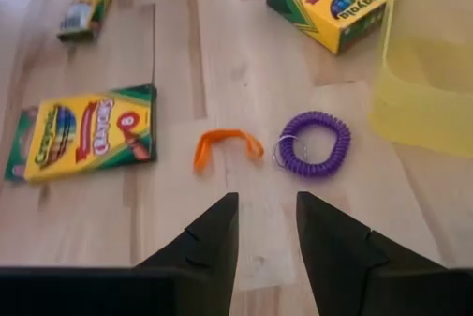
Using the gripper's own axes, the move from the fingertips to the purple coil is 4 cm right, 0 cm up and 12 cm forward.
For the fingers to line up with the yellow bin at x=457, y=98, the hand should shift 10 cm right.
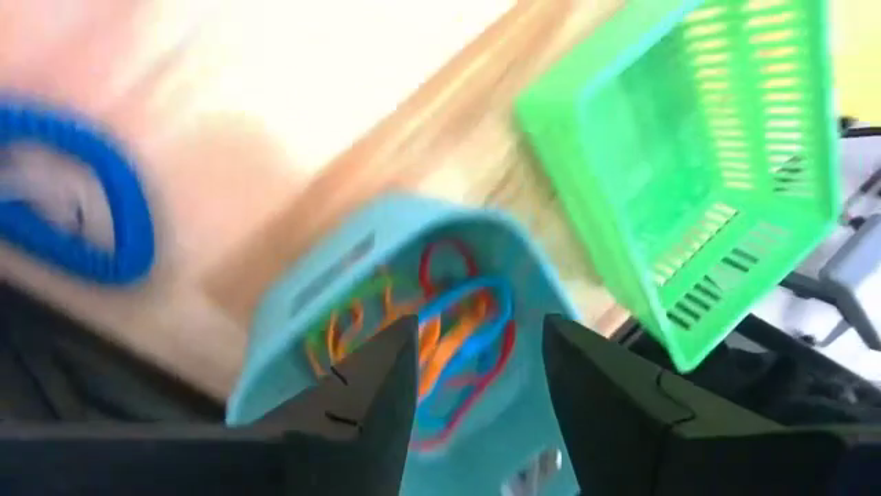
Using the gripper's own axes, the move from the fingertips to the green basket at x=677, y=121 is 11 cm right, 4 cm up and 14 cm forward.
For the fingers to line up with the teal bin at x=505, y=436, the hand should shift 2 cm right.
